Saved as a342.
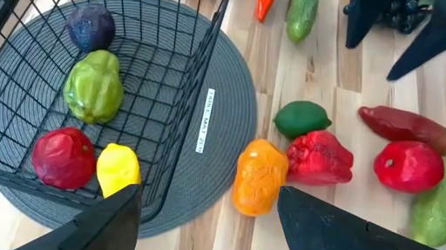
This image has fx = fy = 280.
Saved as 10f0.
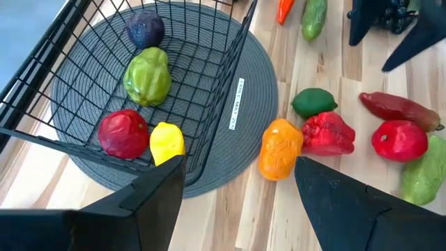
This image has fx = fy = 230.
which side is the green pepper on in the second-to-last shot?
left
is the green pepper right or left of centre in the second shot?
left
